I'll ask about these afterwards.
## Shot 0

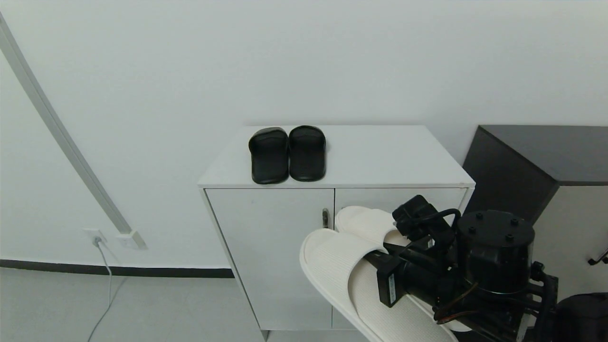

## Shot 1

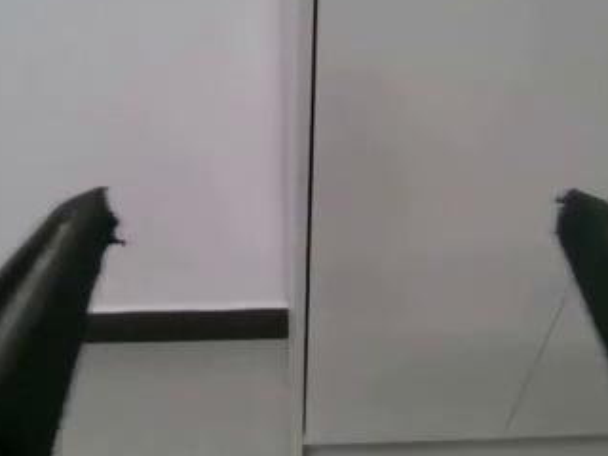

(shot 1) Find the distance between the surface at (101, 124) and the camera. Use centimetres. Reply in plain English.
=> The depth is 77.1 cm.
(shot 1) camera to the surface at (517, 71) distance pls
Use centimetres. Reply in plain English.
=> The camera is 44.3 cm from the surface at (517, 71).
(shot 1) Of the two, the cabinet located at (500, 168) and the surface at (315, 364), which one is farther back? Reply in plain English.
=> the surface at (315, 364)
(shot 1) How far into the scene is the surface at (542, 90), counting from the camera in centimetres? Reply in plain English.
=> I'd say 45.6 cm.
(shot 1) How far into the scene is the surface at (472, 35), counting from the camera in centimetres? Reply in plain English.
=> I'd say 42.1 cm.
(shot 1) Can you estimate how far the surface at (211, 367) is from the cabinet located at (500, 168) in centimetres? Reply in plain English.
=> Straight line: 65.3 cm.
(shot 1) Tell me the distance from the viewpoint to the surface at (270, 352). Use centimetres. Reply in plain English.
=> The depth is 103.0 cm.
